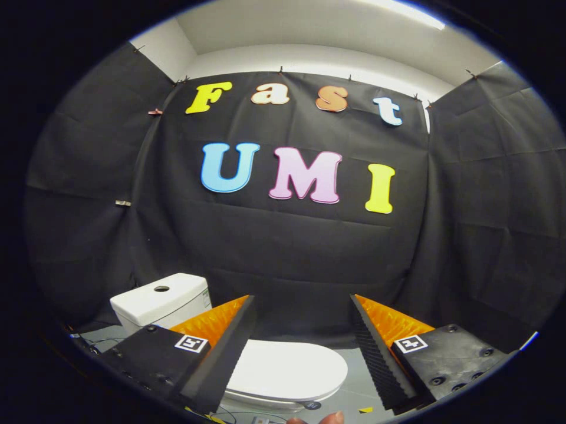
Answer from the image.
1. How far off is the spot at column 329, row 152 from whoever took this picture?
Roughly 0.967m.
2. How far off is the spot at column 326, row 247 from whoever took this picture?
Roughly 0.923m.
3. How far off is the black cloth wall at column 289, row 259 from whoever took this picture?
Roughly 0.928m.
